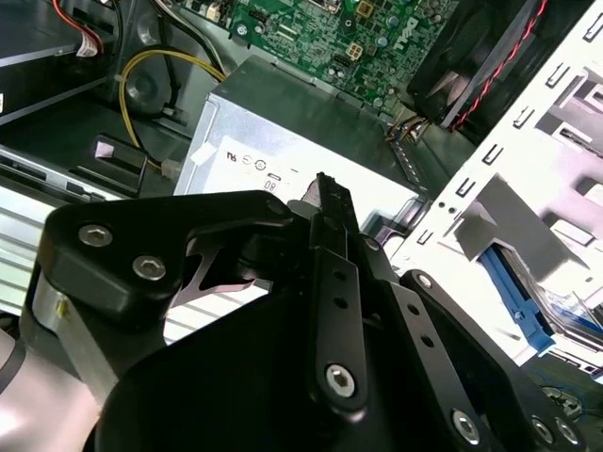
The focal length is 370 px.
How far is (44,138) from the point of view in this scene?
25.8 cm

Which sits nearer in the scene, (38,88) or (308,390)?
(308,390)

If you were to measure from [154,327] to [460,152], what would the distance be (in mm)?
209

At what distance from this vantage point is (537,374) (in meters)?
1.772

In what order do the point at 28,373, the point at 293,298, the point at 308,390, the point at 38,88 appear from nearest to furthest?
1. the point at 308,390
2. the point at 293,298
3. the point at 38,88
4. the point at 28,373

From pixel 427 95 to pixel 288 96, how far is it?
95mm

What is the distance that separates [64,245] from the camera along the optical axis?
70mm

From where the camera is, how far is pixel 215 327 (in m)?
0.074

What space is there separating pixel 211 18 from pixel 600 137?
0.365 m

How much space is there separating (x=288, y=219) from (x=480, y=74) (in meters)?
0.139

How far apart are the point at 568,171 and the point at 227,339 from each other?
414 millimetres

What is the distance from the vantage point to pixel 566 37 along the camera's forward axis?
0.534 ft

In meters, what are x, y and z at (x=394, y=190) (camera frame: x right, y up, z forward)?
(0.056, 0.020, 0.221)

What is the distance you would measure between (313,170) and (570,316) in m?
0.272

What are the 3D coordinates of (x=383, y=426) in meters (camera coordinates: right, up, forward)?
(0.015, -0.036, 0.065)

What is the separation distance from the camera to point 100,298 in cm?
6.9

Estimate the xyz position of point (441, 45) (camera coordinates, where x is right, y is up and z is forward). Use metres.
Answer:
(0.095, 0.119, 0.248)

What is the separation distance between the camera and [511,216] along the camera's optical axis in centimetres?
33.8

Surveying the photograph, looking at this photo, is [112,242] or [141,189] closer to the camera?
[112,242]

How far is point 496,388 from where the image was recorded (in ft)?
0.276

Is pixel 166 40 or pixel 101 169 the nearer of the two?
pixel 101 169

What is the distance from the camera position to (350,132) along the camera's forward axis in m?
0.263

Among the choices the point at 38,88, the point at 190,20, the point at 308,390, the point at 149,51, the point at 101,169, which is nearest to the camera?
the point at 308,390
